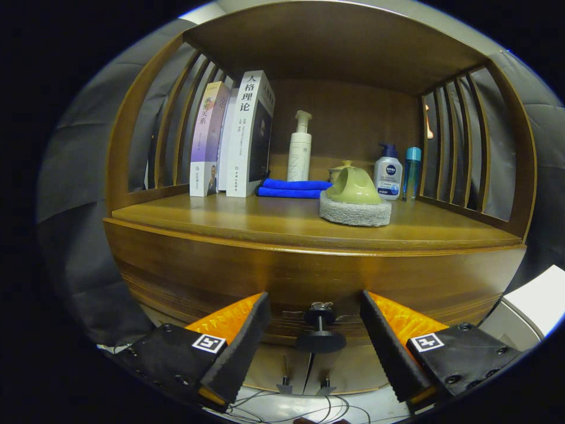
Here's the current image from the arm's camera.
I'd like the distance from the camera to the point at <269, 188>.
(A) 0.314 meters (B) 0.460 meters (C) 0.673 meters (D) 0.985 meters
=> A
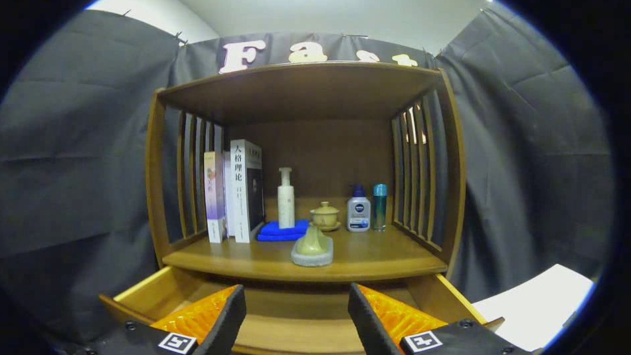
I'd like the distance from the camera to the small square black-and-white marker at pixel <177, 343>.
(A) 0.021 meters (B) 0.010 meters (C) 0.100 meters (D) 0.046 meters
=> D
